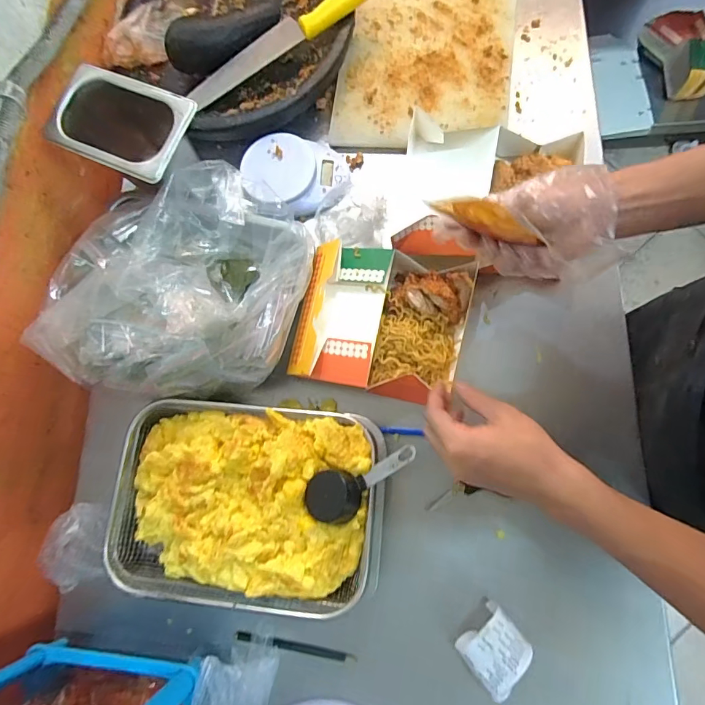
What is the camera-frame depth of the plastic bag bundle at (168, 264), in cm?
54.6
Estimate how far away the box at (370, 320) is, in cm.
52.8
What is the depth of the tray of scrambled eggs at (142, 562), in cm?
50.0
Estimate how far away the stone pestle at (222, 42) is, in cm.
61.8
